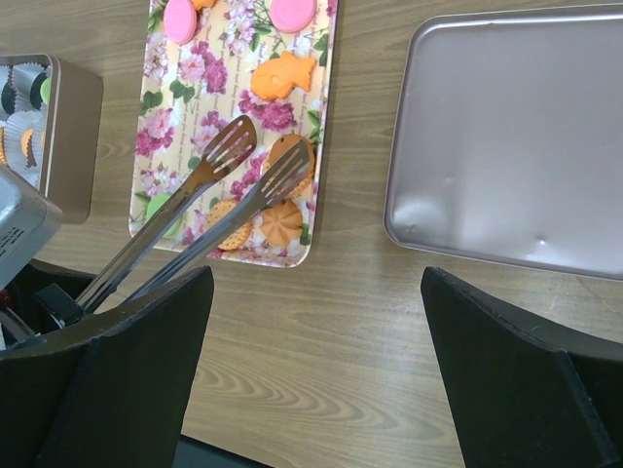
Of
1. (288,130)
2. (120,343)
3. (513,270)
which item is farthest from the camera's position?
(288,130)

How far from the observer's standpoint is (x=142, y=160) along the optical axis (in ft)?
1.33

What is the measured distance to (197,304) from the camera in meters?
0.13

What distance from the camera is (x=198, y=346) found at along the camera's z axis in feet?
0.42

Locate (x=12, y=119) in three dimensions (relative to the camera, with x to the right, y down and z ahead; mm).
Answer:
(-368, -143, 455)

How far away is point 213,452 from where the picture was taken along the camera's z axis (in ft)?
1.26

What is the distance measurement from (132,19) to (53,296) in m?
0.38

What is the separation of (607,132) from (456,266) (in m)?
0.14

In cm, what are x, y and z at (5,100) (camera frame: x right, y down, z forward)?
(-37.7, -16.5, 45.6)

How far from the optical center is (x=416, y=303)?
310 millimetres

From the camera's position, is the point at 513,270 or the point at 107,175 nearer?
the point at 513,270

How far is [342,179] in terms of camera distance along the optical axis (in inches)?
13.05

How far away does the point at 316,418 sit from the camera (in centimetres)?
34.3

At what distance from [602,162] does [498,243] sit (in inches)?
3.39

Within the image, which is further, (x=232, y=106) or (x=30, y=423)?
(x=232, y=106)

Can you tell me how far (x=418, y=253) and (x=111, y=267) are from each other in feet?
0.76

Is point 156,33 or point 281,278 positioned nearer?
point 281,278

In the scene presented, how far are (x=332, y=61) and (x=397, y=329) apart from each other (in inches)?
9.32

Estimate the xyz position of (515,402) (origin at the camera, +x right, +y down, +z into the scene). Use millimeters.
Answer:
(44, 36, 83)

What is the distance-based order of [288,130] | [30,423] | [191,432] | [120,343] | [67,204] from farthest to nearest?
1. [67,204]
2. [191,432]
3. [288,130]
4. [120,343]
5. [30,423]

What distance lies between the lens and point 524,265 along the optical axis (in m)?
0.28

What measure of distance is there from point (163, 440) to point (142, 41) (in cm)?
44.2

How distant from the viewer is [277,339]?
0.36m
